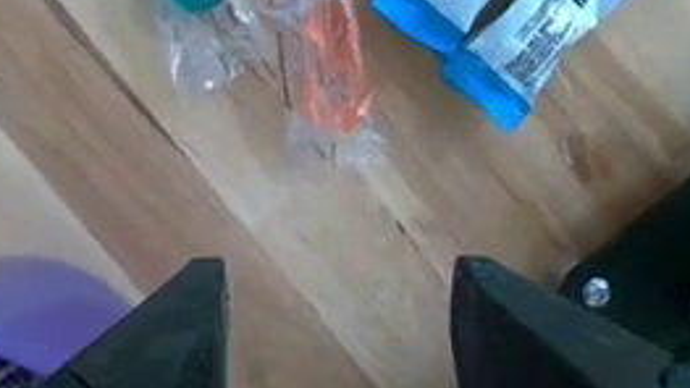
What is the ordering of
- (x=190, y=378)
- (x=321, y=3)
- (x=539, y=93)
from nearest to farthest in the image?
(x=190, y=378) → (x=321, y=3) → (x=539, y=93)

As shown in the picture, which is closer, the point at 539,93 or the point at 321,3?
the point at 321,3

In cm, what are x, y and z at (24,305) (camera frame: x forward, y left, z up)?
(23.7, 9.2, -3.2)

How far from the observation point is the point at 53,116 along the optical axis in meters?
0.29

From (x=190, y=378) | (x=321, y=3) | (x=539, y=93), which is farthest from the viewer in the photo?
(x=539, y=93)

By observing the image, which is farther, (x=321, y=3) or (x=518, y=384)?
(x=321, y=3)

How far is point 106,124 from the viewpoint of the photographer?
0.953 ft

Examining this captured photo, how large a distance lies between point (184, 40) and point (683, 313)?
19.3 cm

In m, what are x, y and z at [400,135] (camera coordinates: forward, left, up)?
(0.305, -0.019, 0.021)

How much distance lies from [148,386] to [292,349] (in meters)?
0.25

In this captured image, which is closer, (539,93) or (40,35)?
(40,35)

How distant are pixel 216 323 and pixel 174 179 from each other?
21.5cm

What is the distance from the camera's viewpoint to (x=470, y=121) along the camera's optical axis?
30.8 centimetres

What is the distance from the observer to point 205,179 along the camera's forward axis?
0.30 meters

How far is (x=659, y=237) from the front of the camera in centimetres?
29.9

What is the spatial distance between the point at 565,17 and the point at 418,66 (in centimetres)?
5.1

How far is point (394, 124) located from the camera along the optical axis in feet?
1.00

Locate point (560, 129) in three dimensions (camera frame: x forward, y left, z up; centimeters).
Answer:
(31.3, -7.6, 2.4)

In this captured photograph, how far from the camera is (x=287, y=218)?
30.6cm

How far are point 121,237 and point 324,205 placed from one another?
73 millimetres

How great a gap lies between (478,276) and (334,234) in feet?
0.69

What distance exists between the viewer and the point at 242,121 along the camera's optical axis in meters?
0.30

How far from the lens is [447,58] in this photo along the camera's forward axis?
28.9 cm
